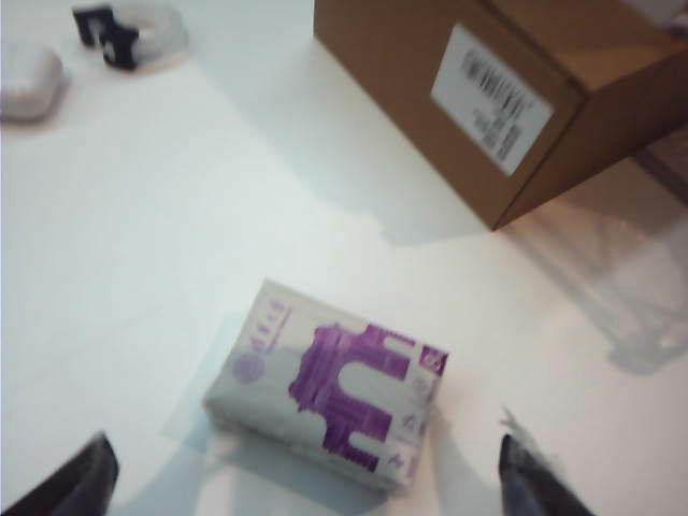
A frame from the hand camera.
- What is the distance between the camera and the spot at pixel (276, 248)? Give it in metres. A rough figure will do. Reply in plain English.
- The spot at pixel (276, 248) is at a depth of 0.23 metres.
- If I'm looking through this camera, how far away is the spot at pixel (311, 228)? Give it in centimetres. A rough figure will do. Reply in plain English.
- Measured from the camera, the spot at pixel (311, 228) is 23 centimetres away.
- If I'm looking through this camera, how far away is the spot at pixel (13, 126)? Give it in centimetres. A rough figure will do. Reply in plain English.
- The spot at pixel (13, 126) appears at a camera distance of 24 centimetres.
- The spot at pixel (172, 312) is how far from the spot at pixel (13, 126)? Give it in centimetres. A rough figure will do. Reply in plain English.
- The spot at pixel (13, 126) and the spot at pixel (172, 312) sit about 13 centimetres from each other.
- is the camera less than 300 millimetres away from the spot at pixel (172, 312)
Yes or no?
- Yes.
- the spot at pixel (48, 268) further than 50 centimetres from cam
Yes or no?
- No.
